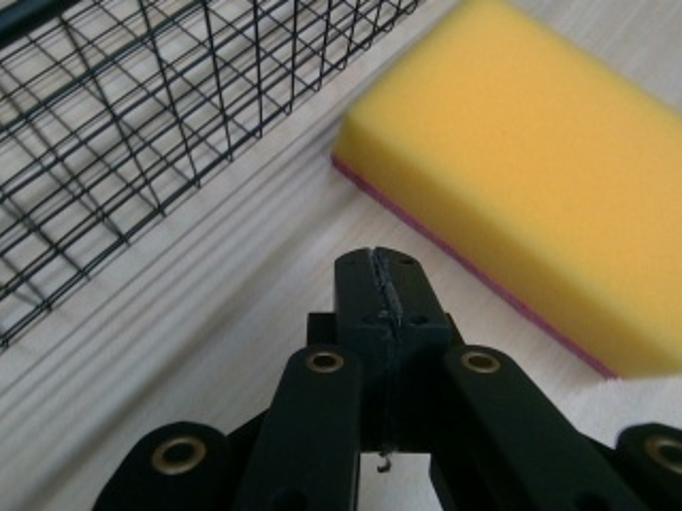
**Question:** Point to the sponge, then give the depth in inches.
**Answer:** <565, 203>, 4.8 in

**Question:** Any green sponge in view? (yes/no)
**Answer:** No.

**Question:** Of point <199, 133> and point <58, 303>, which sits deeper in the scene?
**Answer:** Point <199, 133>.

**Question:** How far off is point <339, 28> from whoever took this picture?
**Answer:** 6.7 in.

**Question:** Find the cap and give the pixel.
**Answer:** I don't see any cap in this image.

